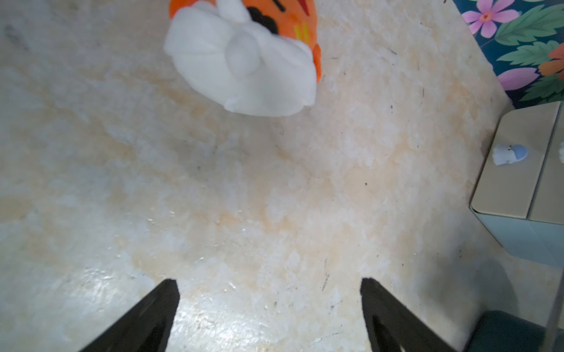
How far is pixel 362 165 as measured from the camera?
21.1cm

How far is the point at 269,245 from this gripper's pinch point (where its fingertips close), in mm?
78

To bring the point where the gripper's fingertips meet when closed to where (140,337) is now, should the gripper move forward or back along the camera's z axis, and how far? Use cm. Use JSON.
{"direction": "back", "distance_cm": 2.8}

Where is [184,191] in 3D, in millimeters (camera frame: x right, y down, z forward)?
(-67, 10, 147)

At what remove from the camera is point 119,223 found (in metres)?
0.133

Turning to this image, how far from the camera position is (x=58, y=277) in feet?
0.398

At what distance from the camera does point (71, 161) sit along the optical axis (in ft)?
0.403

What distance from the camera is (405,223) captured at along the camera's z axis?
236mm

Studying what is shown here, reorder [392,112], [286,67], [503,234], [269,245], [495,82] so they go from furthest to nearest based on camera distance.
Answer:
1. [495,82]
2. [503,234]
3. [392,112]
4. [269,245]
5. [286,67]

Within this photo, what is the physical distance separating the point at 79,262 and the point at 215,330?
0.105 metres

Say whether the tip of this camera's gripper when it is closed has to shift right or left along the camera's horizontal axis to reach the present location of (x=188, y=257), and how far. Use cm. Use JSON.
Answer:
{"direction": "left", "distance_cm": 6.5}

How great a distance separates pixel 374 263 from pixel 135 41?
0.931 feet

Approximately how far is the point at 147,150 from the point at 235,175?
64 millimetres

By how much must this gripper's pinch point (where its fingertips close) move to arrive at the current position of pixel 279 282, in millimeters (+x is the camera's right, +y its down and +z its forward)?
(4, 38, 82)

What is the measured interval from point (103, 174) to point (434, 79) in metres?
0.361

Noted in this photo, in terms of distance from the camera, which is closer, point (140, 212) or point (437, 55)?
point (140, 212)

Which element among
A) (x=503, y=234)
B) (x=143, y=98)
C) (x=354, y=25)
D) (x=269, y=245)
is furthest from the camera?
(x=503, y=234)

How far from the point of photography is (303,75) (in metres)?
0.116

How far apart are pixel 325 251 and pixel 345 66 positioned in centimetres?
17.6

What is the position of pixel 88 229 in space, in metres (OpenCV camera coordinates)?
(-0.120, 0.032, 0.127)

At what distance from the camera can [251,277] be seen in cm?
16.7

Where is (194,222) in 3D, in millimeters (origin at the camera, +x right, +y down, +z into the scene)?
(-61, 33, 150)

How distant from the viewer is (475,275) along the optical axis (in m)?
0.295

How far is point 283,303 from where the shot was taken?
0.586 ft

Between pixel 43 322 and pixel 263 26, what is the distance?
0.206m

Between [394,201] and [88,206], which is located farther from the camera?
[394,201]

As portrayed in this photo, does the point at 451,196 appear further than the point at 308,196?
Yes
